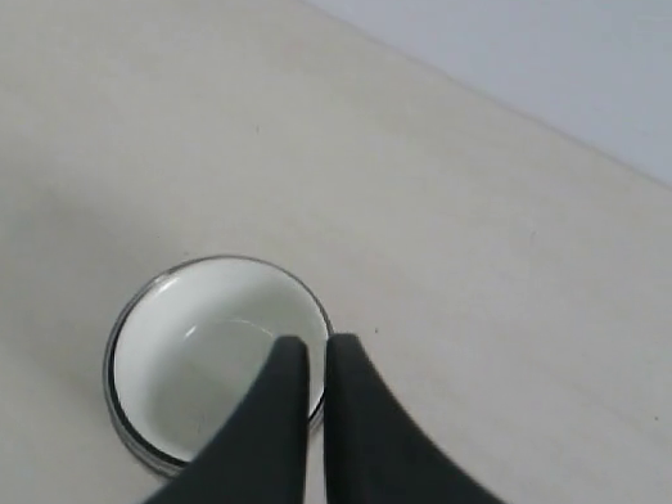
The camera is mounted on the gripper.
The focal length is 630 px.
Report the depth value at the surface at (305, 302). Measure in centimeters. A rough figure will do. Say it as you would aloud.
Answer:
Forty-two centimetres.
What is the depth value of the surface at (226, 185)? Measure in centimeters. A rough figure will do. Say it as you would aloud.
Answer:
Fifty-nine centimetres.
quick q: the surface at (380, 408) farther from cam than the surface at (177, 287)? Write 1 for yes and 0 for no.
Answer:
0
how much farther is the surface at (17, 246) compared to the surface at (302, 311)
Measure in centimeters. A rough figure will do. Say it as you would aloud.
Answer:
Ten centimetres.
The surface at (217, 347) and the surface at (305, 302): distance? Measure in centimeters. A rough figure will do. Say it as you would aloud.
Answer:
Eight centimetres.
Find the depth of the surface at (217, 347). Measure in centimeters. A rough figure will do. Say it as you would aloud.
Answer:
Forty-five centimetres.
